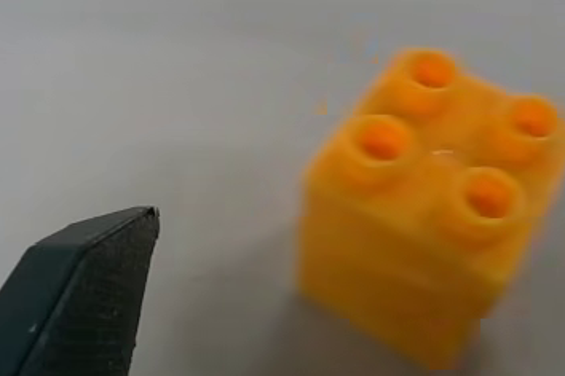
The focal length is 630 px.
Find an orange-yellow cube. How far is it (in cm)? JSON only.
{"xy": [431, 190], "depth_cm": 9.3}
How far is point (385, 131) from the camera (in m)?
0.095
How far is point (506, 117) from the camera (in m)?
0.098
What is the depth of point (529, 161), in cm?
9.6
